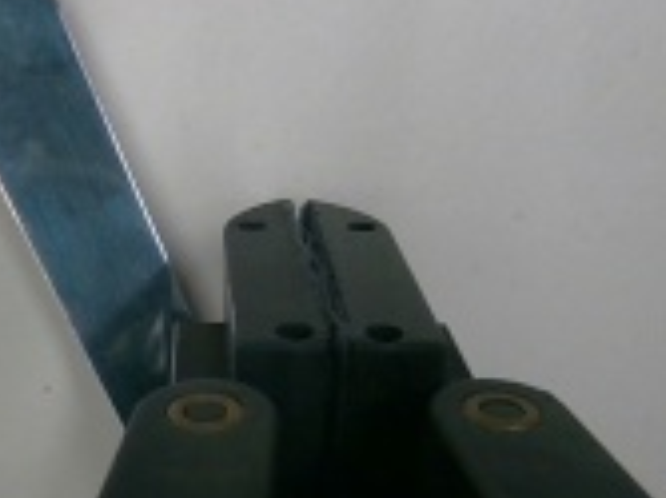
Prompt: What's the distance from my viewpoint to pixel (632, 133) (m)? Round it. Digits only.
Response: 0.12

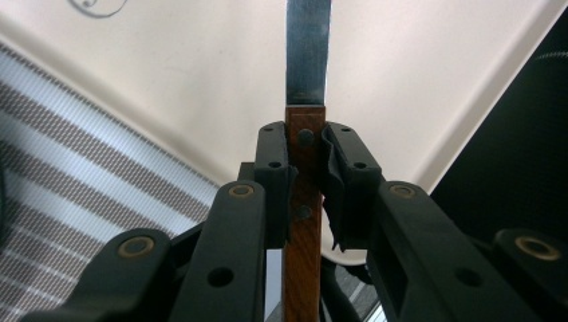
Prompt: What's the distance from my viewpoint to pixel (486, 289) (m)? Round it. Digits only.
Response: 0.05

